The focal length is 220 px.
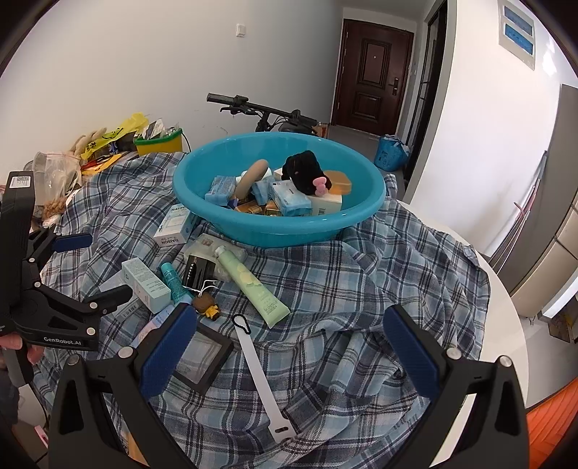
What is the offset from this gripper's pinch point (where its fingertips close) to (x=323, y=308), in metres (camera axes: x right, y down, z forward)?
(0.042, 0.045, 0.128)

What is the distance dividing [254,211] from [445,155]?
1426 millimetres

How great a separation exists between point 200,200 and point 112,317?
0.661 ft

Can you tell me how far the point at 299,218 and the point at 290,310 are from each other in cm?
11.3

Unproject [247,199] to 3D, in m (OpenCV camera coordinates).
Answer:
(-0.070, -0.073, 0.384)

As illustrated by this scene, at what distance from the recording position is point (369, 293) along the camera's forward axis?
0.264 m

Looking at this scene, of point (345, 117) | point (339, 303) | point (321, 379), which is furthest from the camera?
point (345, 117)

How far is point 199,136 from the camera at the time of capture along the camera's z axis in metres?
1.054

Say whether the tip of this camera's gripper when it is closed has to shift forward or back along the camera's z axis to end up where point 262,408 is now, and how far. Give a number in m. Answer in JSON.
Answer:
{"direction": "forward", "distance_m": 0.038}

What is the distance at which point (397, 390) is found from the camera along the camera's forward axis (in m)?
0.179

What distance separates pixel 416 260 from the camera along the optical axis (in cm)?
29.8

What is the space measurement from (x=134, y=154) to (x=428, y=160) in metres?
1.594

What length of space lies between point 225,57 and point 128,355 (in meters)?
1.423

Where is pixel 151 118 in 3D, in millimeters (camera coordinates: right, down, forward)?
(-590, -531, 720)

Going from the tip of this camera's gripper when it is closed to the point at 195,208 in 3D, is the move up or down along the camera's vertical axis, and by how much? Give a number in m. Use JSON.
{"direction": "up", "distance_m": 0.075}

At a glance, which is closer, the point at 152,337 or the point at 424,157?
the point at 152,337

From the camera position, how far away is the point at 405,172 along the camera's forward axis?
226.8 cm

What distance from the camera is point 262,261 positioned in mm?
316

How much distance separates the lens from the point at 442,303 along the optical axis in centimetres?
25.0

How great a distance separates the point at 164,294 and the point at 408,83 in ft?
13.655

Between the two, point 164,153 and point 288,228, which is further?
point 164,153

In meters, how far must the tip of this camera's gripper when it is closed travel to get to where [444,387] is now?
0.097

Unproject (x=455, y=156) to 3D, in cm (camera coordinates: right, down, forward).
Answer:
(111.0, -56.4, 108.3)

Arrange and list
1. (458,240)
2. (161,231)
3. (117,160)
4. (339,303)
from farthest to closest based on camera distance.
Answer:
(117,160) → (458,240) → (161,231) → (339,303)

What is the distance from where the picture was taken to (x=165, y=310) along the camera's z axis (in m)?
0.224

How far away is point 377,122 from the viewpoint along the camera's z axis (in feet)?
11.025

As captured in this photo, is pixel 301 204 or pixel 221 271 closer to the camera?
pixel 221 271
